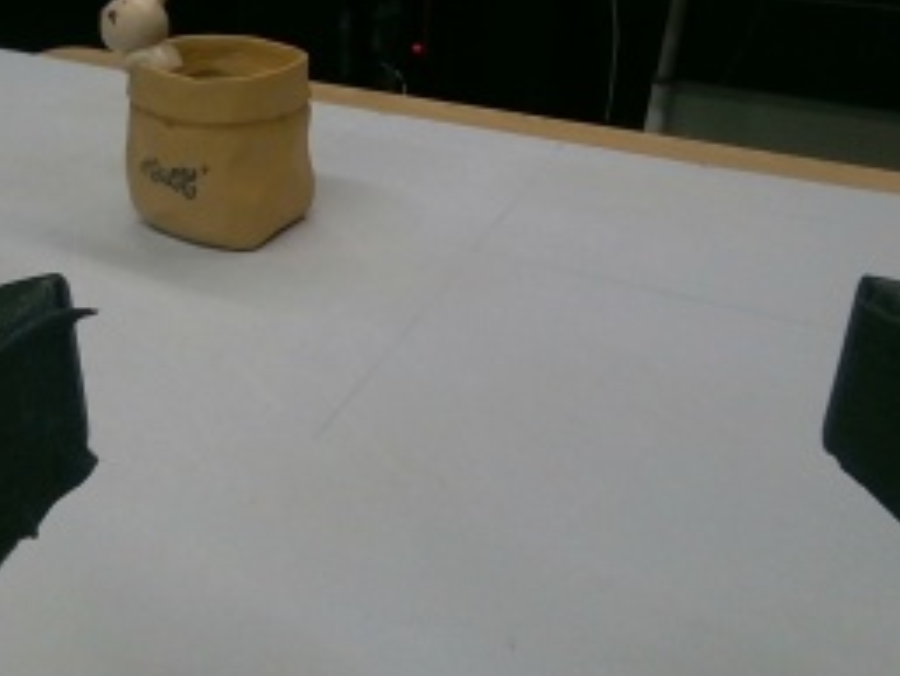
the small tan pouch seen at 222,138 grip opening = 7.7 cm
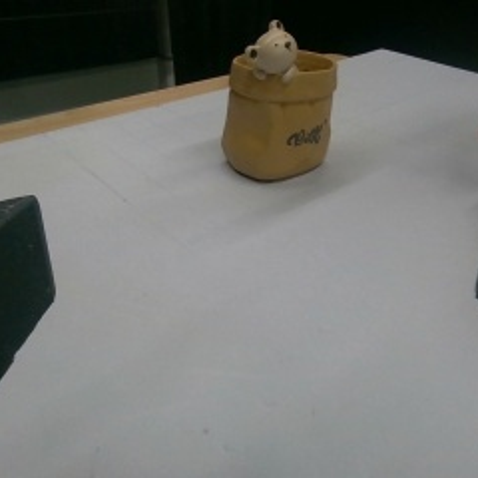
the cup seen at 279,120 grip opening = 7.6 cm
